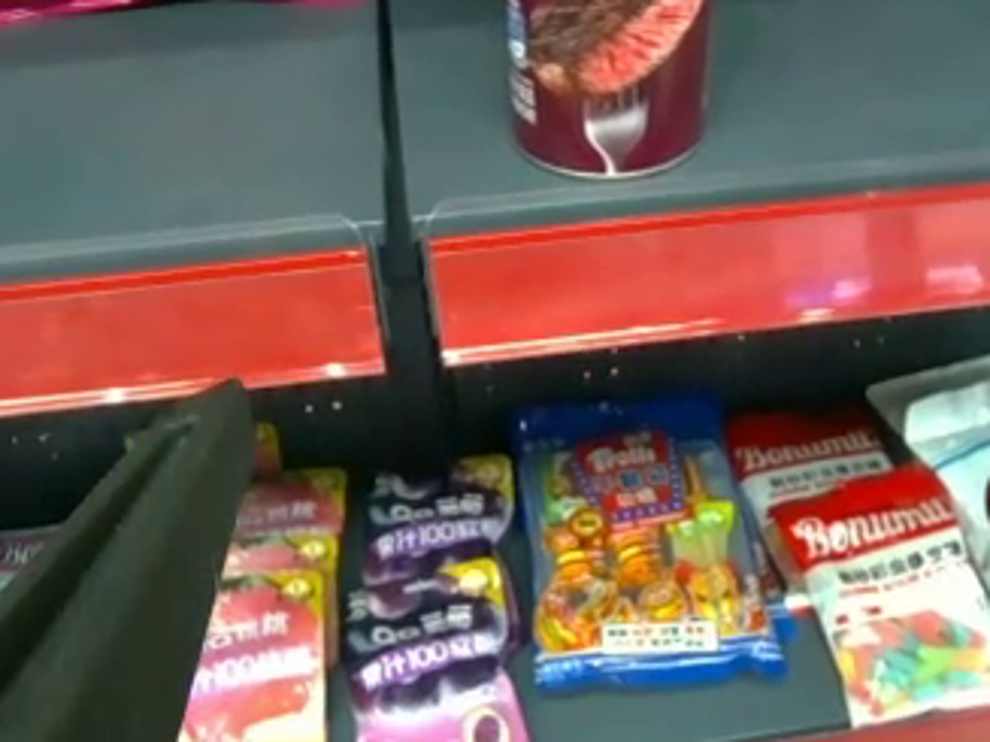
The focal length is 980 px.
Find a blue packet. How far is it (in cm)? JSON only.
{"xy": [652, 619], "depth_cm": 64.4}
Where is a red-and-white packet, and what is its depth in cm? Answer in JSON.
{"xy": [876, 543], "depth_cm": 67.3}
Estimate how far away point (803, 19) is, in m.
0.39
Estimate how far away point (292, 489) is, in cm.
74.0
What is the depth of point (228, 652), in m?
0.63
